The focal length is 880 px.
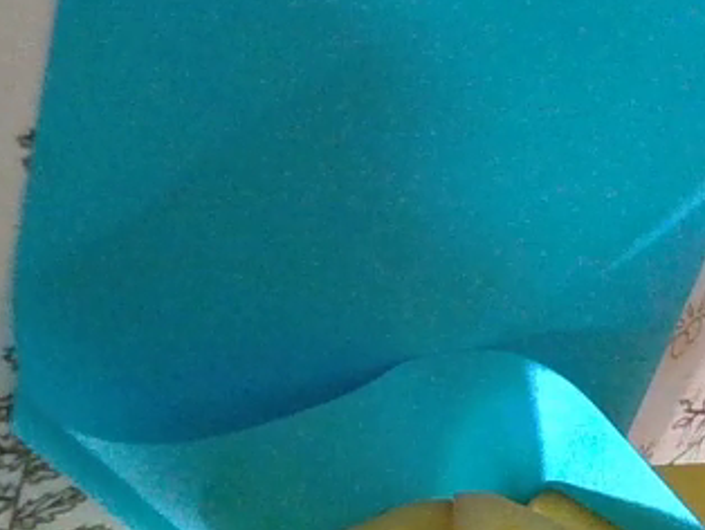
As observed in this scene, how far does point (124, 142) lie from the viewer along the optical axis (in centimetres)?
6.4

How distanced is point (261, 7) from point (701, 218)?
0.08 m

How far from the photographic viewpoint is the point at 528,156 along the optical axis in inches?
3.64

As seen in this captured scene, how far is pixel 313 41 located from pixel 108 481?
4.0cm

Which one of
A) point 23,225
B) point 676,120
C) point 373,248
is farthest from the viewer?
point 676,120

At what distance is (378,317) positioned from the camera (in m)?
0.09

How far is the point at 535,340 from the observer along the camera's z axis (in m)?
0.11

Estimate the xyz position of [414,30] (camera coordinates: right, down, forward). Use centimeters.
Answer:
(0.5, -2.1, 7.6)

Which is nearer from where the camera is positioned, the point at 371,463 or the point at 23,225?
the point at 23,225

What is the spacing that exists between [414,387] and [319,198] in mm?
28

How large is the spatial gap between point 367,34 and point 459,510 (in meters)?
0.05

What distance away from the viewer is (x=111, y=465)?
7.5 cm

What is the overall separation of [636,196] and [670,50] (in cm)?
1.9

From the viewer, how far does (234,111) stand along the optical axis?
69 mm

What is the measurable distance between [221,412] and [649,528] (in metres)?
0.06

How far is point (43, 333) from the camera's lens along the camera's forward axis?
0.219 ft

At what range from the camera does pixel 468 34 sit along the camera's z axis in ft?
0.26

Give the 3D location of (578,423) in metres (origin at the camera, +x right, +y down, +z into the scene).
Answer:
(0.028, 0.020, 0.109)

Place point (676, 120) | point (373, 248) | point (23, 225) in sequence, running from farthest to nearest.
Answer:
point (676, 120)
point (373, 248)
point (23, 225)

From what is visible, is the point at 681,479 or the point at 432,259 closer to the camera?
the point at 432,259

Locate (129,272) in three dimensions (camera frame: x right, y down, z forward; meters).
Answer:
(-0.017, 0.001, 0.069)

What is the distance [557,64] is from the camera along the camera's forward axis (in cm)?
8.9

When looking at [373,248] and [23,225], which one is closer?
[23,225]
